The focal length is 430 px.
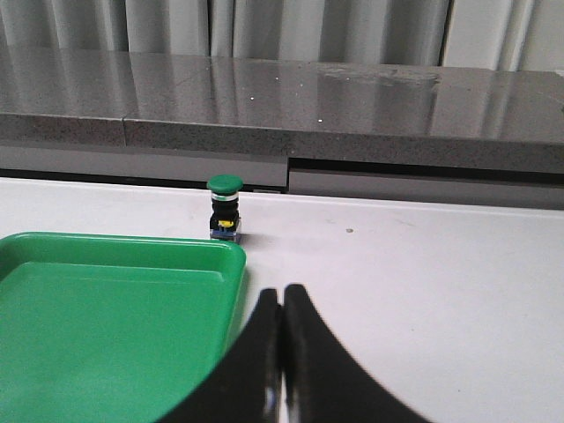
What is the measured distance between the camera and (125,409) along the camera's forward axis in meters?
0.30

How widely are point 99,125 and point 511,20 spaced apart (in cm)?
97.7

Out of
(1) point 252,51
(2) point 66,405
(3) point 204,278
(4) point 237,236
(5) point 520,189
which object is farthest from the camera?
(1) point 252,51

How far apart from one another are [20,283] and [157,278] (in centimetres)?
13.0

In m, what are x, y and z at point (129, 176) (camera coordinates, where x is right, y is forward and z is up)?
(-0.228, 0.636, 0.037)

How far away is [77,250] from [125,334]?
0.13 metres

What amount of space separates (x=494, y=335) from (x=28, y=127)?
0.62m

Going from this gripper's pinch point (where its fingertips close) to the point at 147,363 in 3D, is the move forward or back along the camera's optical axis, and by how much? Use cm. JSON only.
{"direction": "forward", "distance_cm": 22.4}

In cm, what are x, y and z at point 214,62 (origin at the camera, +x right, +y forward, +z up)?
(-17.0, 103.8, 33.5)

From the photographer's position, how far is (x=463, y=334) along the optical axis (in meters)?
0.38

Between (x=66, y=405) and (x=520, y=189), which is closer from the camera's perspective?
(x=66, y=405)

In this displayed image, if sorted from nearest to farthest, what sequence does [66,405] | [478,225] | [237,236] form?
[66,405], [237,236], [478,225]

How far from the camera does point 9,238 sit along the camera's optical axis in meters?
0.44

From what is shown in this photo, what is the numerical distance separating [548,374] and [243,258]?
10.75 inches

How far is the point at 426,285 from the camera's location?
44.0 centimetres

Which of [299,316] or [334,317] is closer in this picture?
[299,316]

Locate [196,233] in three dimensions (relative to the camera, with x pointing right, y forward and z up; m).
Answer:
(-0.107, 0.515, -0.038)

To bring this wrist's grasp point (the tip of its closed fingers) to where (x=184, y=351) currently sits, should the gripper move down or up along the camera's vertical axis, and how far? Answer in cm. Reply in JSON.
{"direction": "down", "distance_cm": 9.0}

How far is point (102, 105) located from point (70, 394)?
0.46 m

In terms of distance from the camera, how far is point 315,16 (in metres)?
1.06

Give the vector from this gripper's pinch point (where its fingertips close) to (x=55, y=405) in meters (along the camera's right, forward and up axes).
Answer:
(-0.162, 0.187, -0.111)

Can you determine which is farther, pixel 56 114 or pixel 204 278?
pixel 56 114

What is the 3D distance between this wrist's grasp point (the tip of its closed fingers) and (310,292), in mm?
312

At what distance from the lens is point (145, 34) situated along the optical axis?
1.09 m

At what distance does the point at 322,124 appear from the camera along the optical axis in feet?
1.98

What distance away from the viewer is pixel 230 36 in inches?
42.64

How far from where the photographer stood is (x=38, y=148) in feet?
2.06
